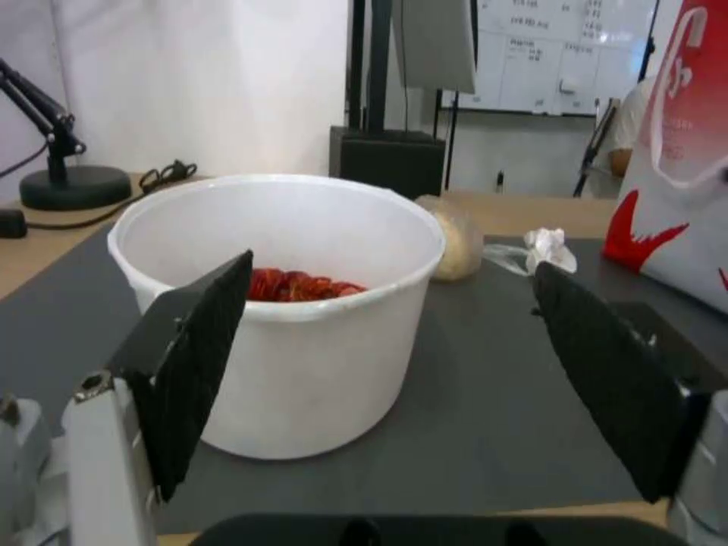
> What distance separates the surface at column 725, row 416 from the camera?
About 2.7 in from the camera.
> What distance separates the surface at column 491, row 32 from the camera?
About 104.4 in from the camera.
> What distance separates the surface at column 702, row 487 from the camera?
About 2.7 in from the camera.
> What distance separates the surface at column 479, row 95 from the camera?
About 108.4 in from the camera.
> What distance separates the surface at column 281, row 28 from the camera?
About 27.9 in from the camera.
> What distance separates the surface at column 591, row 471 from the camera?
About 9.1 in from the camera.
